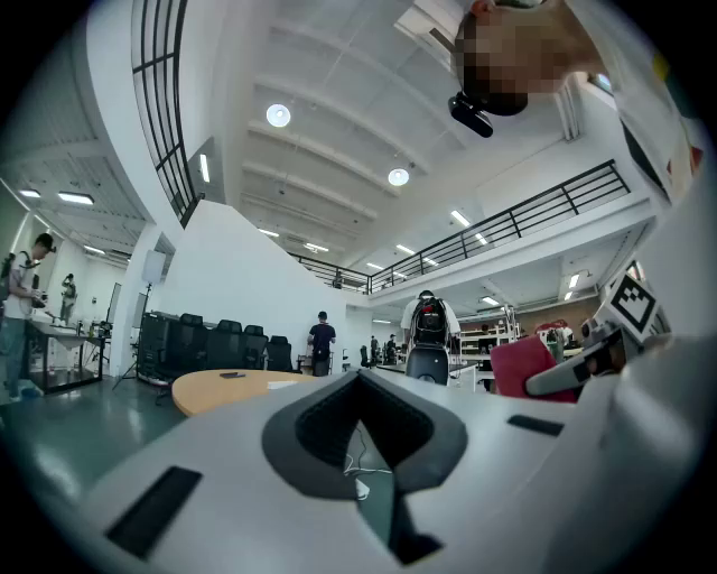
### which of the surface at x=463, y=182 and the surface at x=334, y=185 does the camera see from farther away
The surface at x=334, y=185.

### Estimate how far from the lens the surface at x=345, y=177 is.
Approximately 22.6 feet.

### Would the surface at x=439, y=175 be farther from the viewpoint than the surface at x=238, y=266?
Yep.

### Is the camera closer to the surface at x=485, y=195 than to the surface at x=282, y=156?
Yep.

